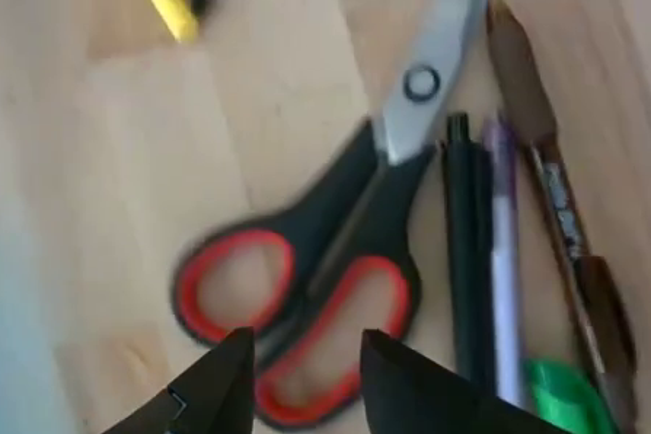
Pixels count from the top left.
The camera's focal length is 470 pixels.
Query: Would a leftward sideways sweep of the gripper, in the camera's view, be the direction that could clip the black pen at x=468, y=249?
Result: no
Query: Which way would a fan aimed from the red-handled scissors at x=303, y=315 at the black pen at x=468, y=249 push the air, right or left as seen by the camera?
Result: right
